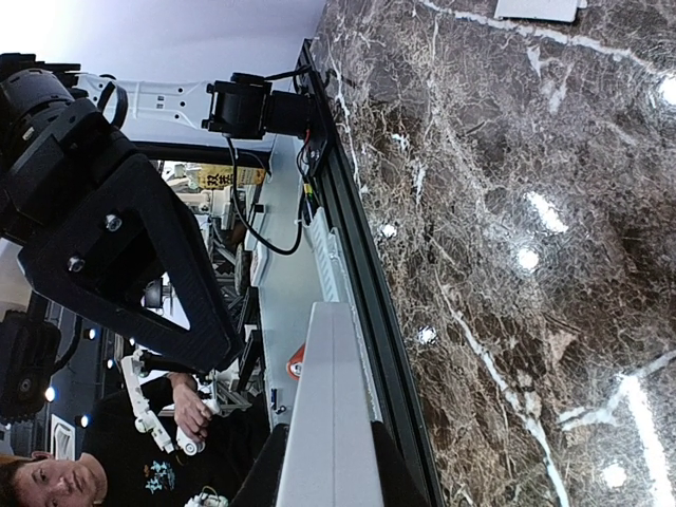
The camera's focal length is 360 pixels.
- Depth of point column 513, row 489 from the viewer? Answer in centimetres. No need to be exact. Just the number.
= 15
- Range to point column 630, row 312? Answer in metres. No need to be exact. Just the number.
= 0.11
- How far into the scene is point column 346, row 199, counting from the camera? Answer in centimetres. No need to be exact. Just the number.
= 38
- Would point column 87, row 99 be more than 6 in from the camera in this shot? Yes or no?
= No.
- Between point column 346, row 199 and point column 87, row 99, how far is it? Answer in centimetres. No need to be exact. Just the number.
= 30
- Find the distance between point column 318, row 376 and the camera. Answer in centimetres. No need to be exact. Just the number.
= 10
